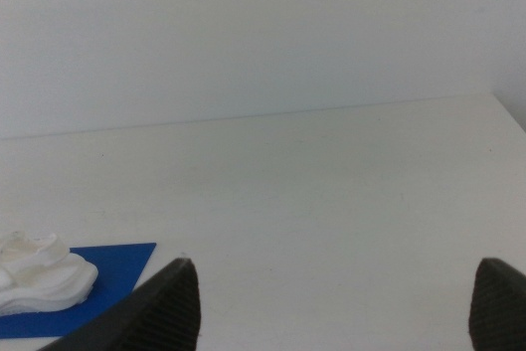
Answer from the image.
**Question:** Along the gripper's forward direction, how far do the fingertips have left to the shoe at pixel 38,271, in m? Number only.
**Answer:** 0.199

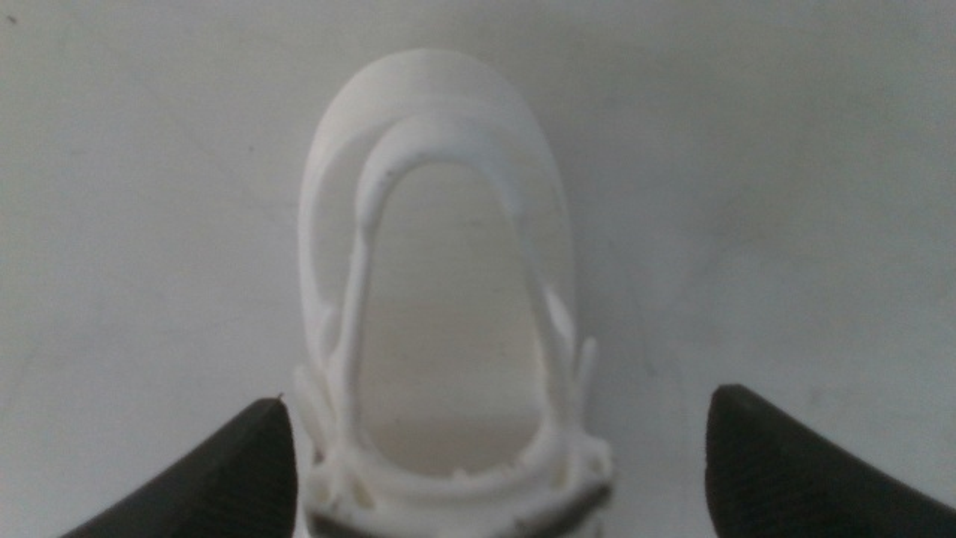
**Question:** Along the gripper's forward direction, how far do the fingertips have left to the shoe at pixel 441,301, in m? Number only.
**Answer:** 0.017

